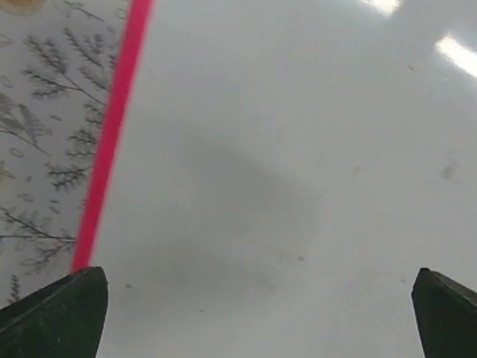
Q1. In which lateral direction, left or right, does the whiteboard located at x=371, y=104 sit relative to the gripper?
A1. Right.

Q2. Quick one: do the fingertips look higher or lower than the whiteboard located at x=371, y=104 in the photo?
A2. Lower.

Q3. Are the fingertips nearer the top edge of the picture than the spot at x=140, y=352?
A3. Yes.

